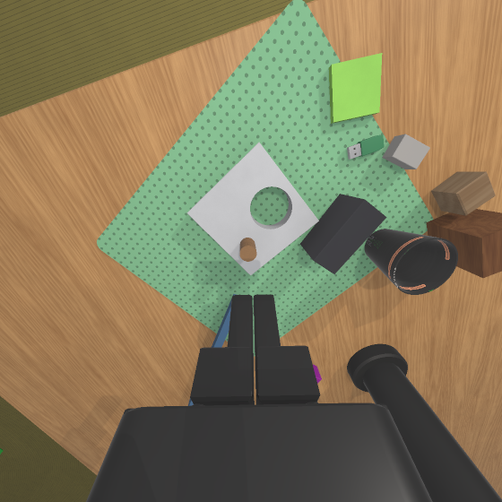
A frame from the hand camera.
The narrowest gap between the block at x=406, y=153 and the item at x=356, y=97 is 3.2 cm.
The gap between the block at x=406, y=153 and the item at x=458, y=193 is 4.5 cm.
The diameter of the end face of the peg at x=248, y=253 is 1.8 cm.
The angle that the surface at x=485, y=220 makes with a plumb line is 0 degrees.
